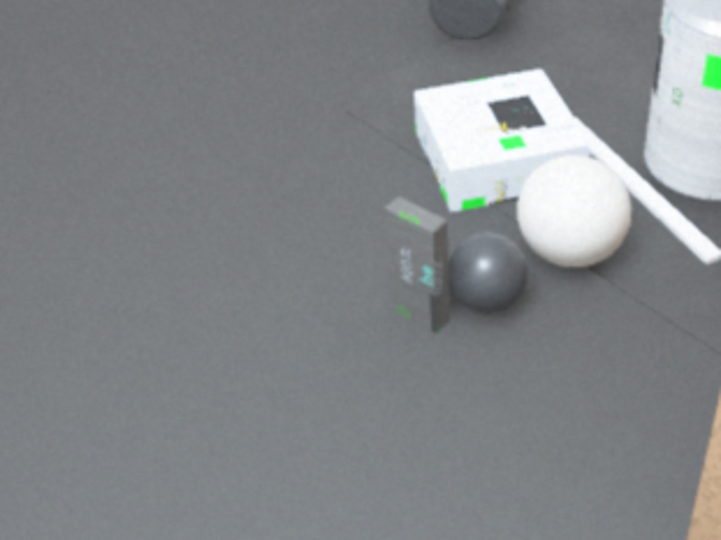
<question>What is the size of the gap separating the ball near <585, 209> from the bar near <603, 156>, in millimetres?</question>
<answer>33</answer>
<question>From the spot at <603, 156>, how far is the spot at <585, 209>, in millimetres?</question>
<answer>111</answer>
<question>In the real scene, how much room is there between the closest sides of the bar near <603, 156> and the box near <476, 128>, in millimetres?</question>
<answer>8</answer>
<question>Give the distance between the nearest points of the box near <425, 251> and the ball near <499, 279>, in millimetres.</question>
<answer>4</answer>
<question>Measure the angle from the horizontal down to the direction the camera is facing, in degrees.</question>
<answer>43</answer>
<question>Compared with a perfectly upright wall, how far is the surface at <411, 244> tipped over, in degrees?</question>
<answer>0</answer>
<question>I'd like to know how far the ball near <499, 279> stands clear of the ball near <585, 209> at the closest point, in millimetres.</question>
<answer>10</answer>
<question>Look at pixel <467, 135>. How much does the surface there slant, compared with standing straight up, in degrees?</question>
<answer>90</answer>
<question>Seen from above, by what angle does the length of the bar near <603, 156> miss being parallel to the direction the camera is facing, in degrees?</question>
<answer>20</answer>
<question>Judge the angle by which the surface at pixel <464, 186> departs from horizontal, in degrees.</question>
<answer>90</answer>
